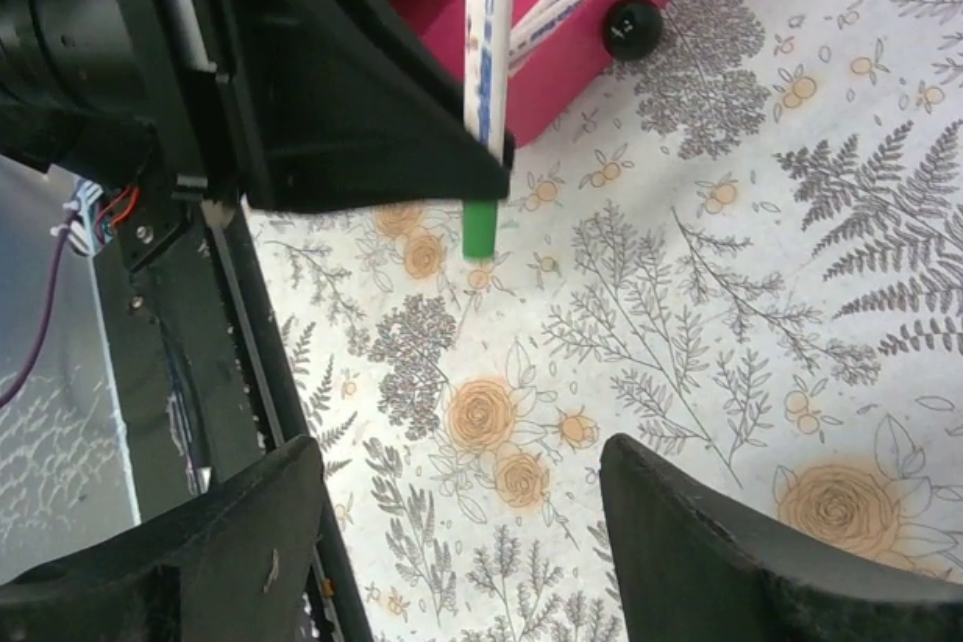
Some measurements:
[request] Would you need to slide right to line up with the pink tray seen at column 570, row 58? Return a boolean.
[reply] true
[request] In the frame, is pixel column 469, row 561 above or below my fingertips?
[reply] below
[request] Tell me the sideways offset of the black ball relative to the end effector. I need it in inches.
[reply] 3.3 inches right
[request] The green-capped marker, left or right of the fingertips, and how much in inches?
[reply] 0.2 inches right
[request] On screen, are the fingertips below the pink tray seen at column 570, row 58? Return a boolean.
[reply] true
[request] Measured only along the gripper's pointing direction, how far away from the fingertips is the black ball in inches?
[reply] 10.3 inches
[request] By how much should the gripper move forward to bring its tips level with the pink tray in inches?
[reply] 10.4 inches
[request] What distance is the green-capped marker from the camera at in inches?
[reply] 9.4 inches
